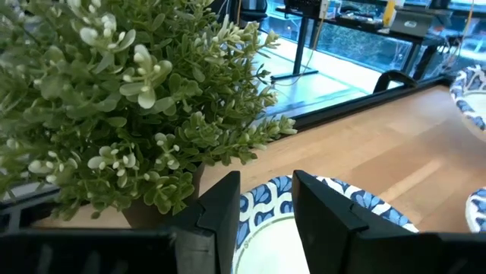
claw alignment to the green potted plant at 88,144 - 8.5 cm left and 1.4 cm up
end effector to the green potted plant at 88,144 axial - 1.2 cm
